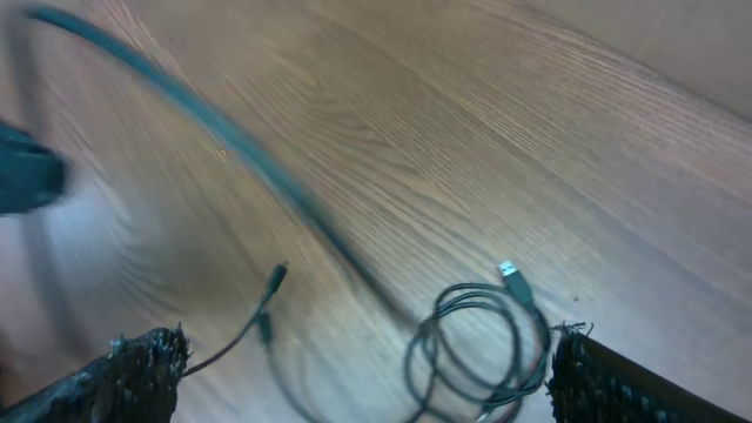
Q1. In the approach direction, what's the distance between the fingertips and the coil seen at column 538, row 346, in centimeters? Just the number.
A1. 17.3

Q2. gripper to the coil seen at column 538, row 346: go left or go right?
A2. right

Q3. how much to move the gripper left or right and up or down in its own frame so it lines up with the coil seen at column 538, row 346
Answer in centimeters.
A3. 13.9 to the right, 16.7 down

